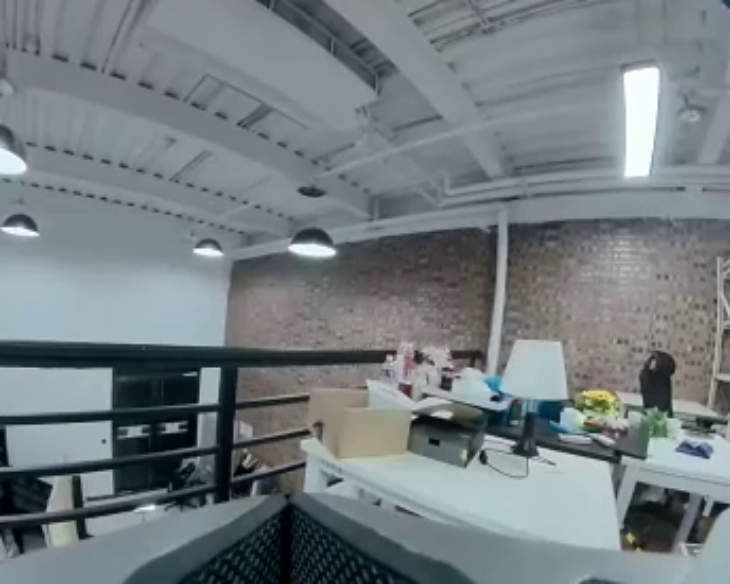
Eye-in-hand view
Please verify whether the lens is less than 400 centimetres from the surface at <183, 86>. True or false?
True.

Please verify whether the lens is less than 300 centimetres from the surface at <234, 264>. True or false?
False.

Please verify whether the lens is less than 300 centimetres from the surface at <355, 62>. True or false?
True.

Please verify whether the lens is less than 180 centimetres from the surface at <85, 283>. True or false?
False.

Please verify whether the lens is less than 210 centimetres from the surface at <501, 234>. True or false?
False.

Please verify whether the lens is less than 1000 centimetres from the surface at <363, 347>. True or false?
True.

